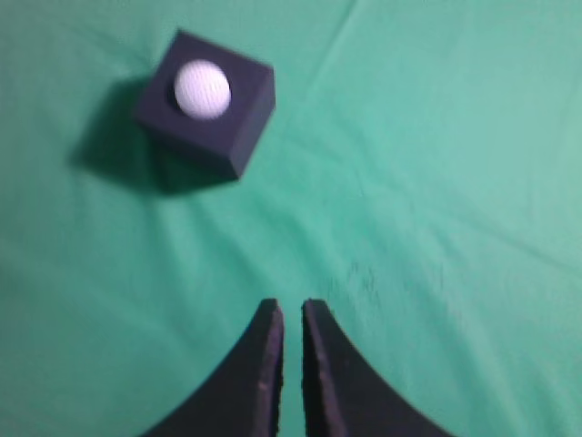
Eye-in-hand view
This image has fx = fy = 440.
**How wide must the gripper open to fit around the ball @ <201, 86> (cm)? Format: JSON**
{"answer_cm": 4}

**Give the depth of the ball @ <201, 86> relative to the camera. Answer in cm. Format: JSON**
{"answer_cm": 32}

